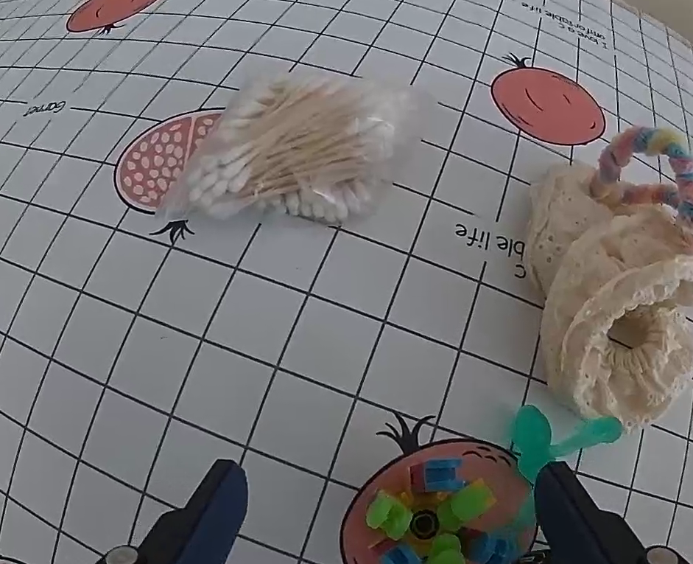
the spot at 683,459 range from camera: 14.3 cm
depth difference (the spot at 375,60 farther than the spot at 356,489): 8.1 cm
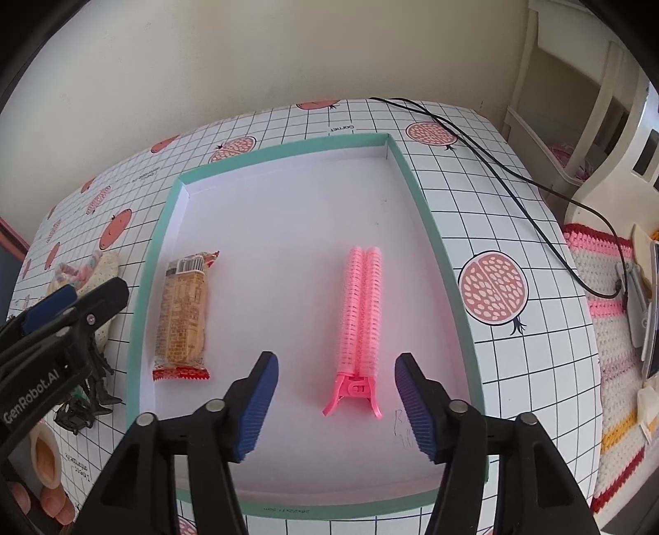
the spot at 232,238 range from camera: 20.0 cm
